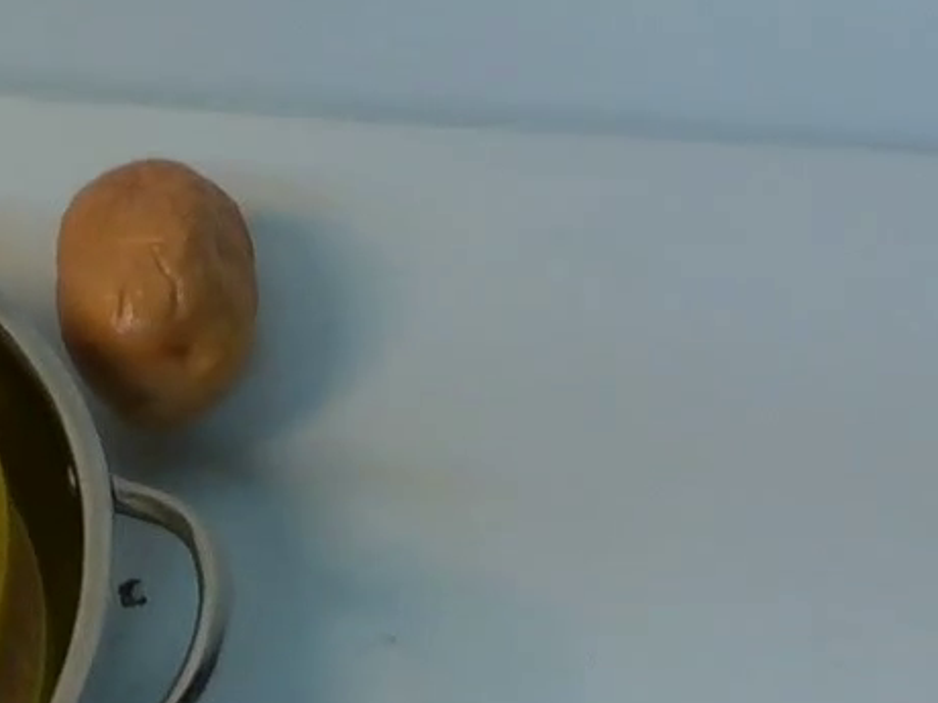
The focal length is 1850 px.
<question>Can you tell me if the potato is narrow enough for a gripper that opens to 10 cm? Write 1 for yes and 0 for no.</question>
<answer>1</answer>
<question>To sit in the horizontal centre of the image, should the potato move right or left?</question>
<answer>right</answer>
